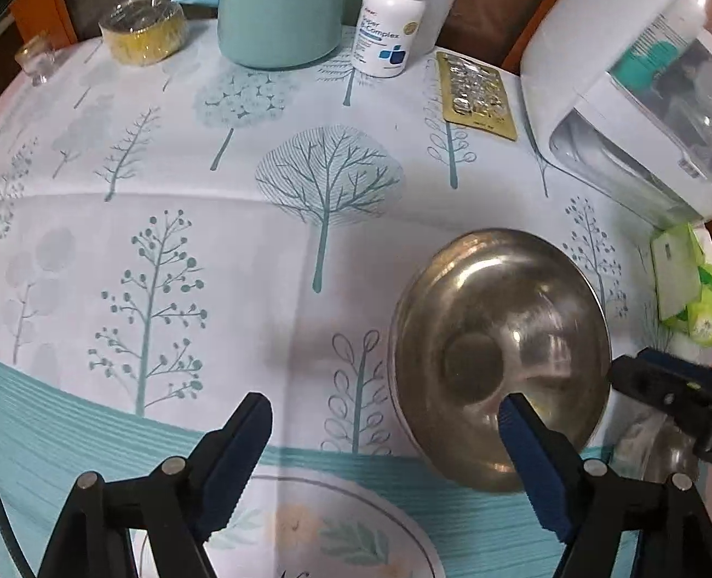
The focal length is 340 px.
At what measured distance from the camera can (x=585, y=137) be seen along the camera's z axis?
0.218 meters

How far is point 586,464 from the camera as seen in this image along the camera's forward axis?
6.1 centimetres

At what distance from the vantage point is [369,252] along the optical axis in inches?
7.95

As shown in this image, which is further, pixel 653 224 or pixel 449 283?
pixel 653 224

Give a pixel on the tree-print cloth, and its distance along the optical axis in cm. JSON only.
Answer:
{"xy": [177, 201], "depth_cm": 19.3}

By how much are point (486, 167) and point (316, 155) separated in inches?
5.15

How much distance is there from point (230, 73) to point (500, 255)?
26.4 centimetres

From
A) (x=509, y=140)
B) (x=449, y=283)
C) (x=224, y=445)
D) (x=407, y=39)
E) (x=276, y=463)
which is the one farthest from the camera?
(x=509, y=140)

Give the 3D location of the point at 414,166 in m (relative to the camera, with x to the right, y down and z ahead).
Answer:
(0.040, -0.088, 0.227)

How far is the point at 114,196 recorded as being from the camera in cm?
18.7

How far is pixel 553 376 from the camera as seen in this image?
148 mm

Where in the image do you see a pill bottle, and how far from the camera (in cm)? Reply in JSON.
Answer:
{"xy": [390, 21], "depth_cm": 19.7}

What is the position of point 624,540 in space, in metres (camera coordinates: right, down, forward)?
(0.236, 0.224, 0.161)

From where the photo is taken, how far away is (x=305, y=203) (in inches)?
8.07

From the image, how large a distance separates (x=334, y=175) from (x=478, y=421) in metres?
0.171

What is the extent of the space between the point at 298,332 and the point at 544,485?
143mm

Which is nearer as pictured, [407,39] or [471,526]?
[471,526]

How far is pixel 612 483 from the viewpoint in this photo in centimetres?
5.3

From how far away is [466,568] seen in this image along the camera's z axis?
5.90 inches
